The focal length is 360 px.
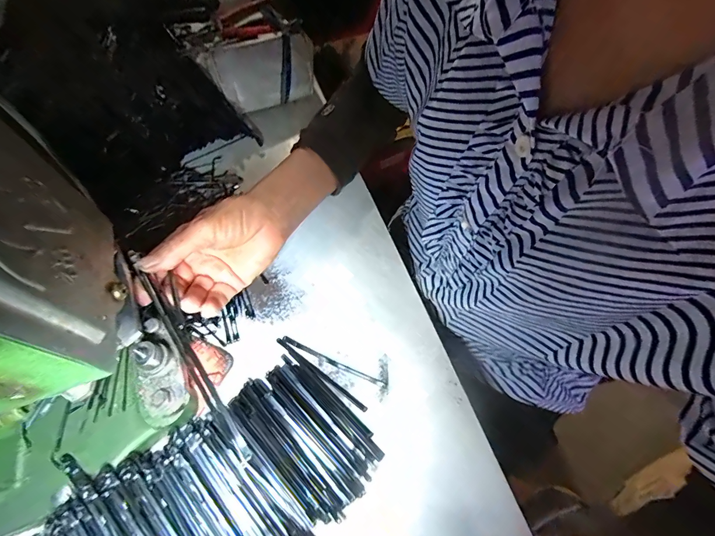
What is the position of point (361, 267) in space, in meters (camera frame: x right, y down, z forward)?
(0.004, -0.001, 0.355)

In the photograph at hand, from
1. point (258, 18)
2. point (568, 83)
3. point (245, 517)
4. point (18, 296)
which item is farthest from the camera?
point (258, 18)

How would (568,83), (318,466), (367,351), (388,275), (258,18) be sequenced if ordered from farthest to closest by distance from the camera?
(258,18)
(388,275)
(367,351)
(318,466)
(568,83)

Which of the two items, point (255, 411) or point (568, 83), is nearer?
point (568, 83)

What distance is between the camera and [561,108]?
17.8cm

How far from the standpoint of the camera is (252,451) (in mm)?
265

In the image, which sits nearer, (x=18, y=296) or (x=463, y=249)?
(x=18, y=296)

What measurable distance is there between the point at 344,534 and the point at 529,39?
32.9 centimetres

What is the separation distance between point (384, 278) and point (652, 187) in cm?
23.4

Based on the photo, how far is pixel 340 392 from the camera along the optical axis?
304 millimetres

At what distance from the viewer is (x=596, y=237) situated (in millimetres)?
187

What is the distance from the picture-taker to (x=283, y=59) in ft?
1.448

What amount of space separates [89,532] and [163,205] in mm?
284

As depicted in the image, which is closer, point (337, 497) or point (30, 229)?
point (30, 229)

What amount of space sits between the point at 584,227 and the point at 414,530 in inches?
9.50

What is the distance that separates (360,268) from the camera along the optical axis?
355mm

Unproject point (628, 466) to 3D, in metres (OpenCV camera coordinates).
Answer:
(0.690, 0.507, 0.905)

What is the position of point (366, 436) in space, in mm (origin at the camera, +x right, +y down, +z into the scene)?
(7, 136, 286)

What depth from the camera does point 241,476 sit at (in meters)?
0.255

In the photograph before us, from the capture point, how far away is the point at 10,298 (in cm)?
11.6

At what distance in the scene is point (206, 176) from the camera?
16.19 inches

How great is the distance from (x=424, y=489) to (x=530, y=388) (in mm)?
169
